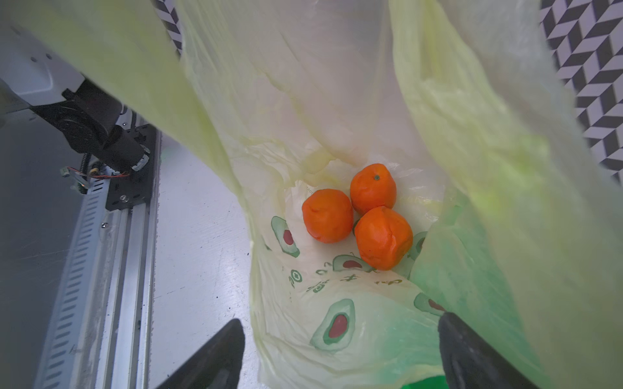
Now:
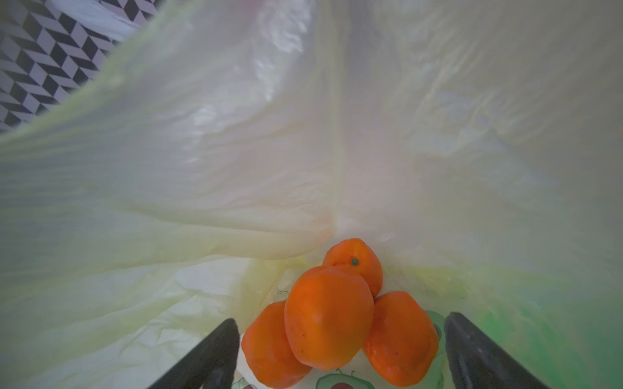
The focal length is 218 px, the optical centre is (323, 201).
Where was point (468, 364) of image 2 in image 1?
on the gripper
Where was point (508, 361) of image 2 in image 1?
on the gripper
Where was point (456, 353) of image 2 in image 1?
on the gripper
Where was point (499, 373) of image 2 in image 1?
on the gripper
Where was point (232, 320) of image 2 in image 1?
on the gripper
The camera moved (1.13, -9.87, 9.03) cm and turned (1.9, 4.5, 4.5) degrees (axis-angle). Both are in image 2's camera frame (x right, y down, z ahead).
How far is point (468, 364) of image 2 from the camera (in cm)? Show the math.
Match in image 1: it moves with the camera, so can't triangulate
Depth ≈ 7.4 cm
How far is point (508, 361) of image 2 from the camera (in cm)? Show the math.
Match in image 1: it moves with the camera, so can't triangulate
Depth ≈ 6.5 cm
